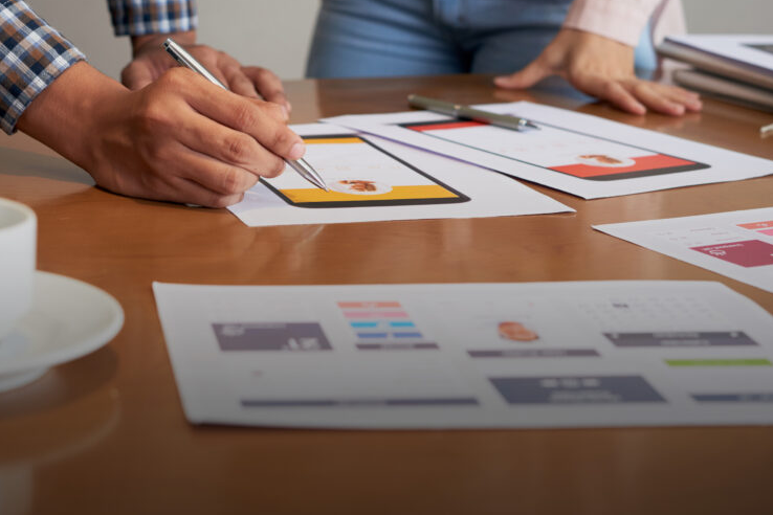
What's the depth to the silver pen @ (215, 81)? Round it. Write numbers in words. ninety-three centimetres
